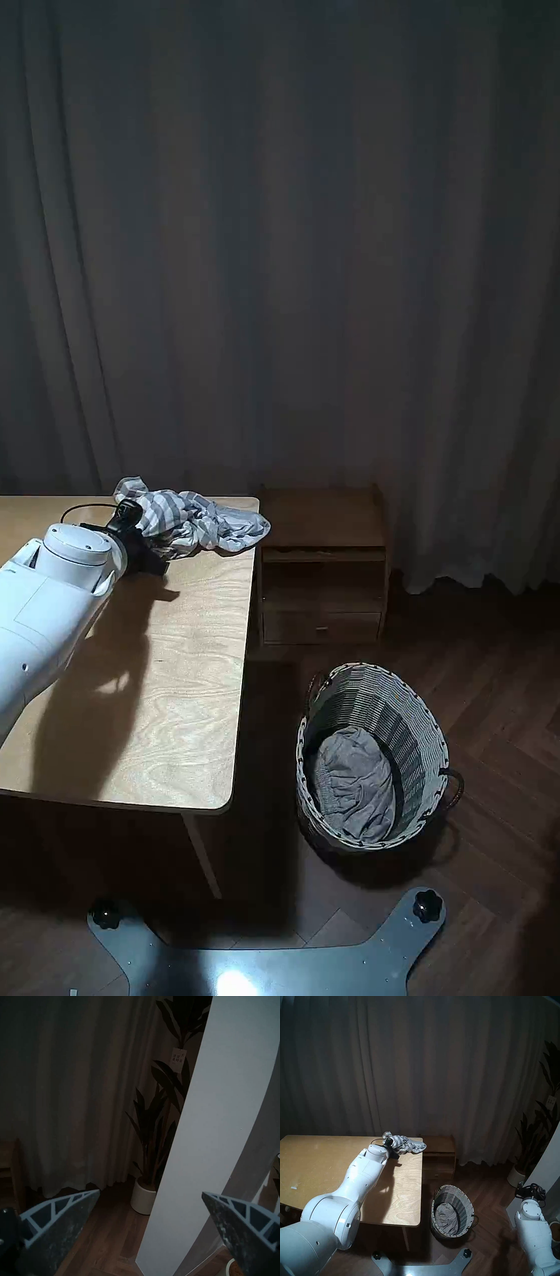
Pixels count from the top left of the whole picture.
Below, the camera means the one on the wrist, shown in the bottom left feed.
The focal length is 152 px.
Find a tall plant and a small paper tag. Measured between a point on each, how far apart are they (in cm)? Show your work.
Tall plant: at (172, 1086), depth ≈ 80.1 cm
Small paper tag: at (177, 1059), depth ≈ 80.7 cm
Difference across the image ≈ 17.1 cm
Depth difference = 80.7 − 80.1 = 0.6 cm
Distance = √(difference across the image² + depth difference²) = √(17.1² + 0.6²) = 17.1 cm
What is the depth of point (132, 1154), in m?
1.289
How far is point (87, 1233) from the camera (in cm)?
83.3
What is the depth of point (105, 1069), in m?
0.871
